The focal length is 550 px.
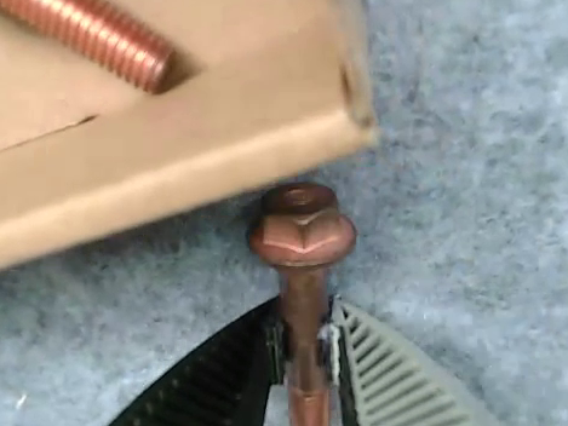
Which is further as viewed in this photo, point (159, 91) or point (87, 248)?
point (87, 248)

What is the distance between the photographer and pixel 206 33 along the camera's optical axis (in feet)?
0.33

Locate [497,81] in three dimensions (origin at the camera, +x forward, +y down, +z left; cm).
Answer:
(9.7, -2.4, -3.8)

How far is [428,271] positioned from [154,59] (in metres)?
0.07

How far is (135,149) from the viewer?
71mm

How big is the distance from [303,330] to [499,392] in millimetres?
55

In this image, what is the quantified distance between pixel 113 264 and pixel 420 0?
0.281 ft

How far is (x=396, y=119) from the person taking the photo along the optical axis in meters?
0.10

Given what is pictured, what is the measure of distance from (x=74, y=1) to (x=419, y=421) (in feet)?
0.29

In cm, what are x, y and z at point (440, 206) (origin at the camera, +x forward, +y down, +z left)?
(11.0, -0.1, -3.2)

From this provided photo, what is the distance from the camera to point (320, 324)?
0.382 ft

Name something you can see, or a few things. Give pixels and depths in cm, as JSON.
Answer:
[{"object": "copper bolt", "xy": [300, 236], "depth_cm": 10.2}]

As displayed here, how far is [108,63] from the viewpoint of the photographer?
0.09 meters

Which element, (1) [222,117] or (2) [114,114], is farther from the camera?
(2) [114,114]

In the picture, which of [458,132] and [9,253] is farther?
[458,132]

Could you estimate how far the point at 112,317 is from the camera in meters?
0.14

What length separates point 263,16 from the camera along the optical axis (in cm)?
9.7

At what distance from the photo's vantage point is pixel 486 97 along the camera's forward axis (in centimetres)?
9.9
